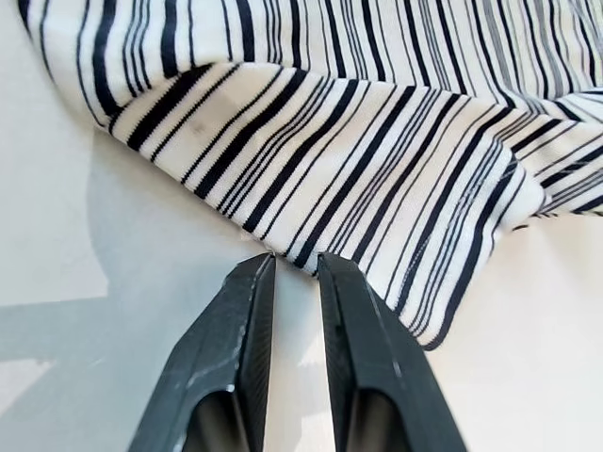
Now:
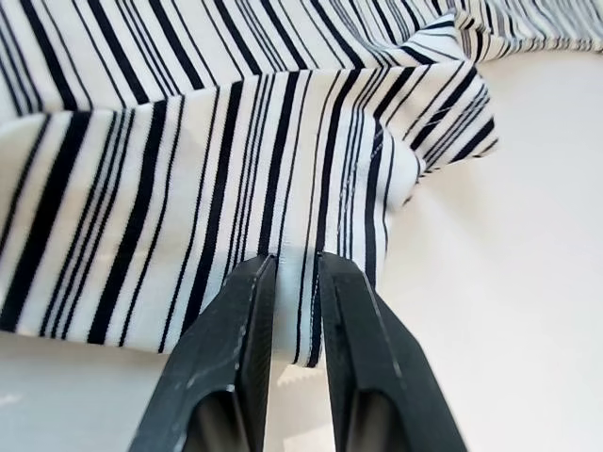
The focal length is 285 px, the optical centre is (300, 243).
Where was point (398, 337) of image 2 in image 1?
on the gripper
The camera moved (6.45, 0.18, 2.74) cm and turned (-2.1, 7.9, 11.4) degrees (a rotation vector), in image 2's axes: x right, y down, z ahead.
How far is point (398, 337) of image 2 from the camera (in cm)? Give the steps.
Match in image 1: it moves with the camera, so can't triangulate
Depth by eye: about 6.1 cm
